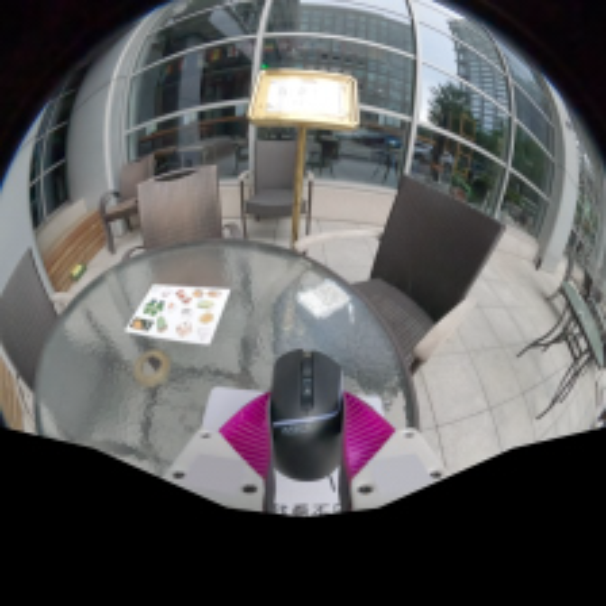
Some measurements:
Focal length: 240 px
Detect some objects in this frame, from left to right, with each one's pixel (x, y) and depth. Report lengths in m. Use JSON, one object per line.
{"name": "brown wicker chair", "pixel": [136, 171], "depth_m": 1.928}
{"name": "beige tape roll", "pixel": [150, 369], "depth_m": 0.340}
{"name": "brown wicker chair", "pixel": [177, 206], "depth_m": 1.093}
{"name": "white paper sheet", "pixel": [188, 315], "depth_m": 0.441}
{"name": "brown wicker chair", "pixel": [274, 160], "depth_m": 1.996}
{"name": "brown wicker chair", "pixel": [431, 250], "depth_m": 0.875}

